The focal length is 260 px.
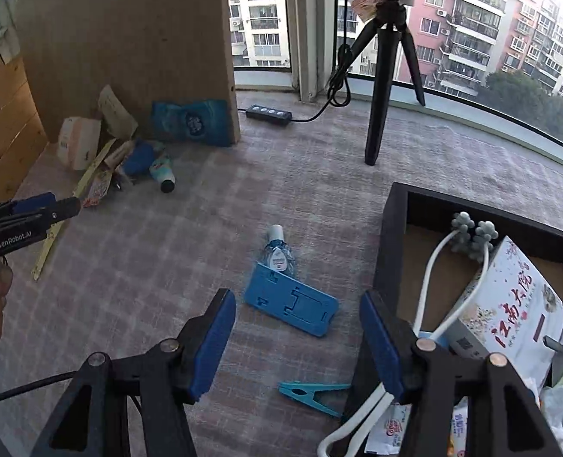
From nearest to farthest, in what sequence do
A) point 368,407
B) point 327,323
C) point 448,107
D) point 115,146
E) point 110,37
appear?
point 368,407
point 327,323
point 110,37
point 448,107
point 115,146

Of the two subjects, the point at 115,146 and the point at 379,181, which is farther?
the point at 115,146

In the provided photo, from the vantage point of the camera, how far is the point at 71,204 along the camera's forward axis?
0.194m

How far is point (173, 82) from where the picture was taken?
280mm

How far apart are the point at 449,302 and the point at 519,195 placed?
0.698 ft

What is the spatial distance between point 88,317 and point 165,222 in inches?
5.83

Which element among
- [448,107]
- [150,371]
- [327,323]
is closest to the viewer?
[150,371]

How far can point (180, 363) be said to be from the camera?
0.071 m

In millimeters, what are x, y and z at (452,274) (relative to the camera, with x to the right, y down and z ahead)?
(164, 46, 214)

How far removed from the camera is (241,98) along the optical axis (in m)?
0.387

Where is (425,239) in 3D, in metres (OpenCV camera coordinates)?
(0.143, 0.011, 0.237)

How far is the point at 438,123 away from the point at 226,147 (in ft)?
1.030

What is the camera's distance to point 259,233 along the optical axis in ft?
0.859

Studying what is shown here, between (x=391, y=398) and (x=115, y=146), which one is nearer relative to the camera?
(x=391, y=398)

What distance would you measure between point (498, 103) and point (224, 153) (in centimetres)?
45.4

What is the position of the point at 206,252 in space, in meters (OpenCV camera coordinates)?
(-0.075, 0.024, 0.257)

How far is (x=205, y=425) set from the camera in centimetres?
17.3

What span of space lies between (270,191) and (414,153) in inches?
7.52

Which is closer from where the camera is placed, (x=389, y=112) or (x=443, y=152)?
(x=443, y=152)

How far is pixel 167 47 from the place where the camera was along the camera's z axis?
0.244 meters

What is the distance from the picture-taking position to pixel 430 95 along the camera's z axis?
334mm

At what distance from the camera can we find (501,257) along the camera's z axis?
0.579 feet

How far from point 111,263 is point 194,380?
26.1 cm
